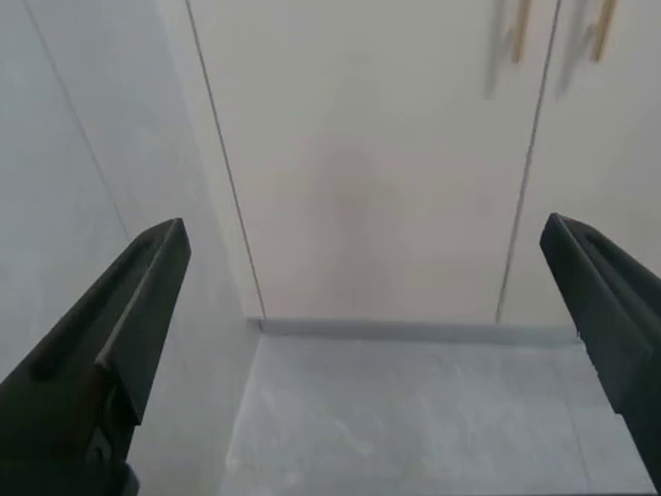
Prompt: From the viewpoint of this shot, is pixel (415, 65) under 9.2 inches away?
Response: No

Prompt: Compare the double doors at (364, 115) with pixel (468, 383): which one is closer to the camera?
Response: The double doors at (364, 115)

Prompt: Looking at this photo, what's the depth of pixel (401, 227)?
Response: About 701 millimeters

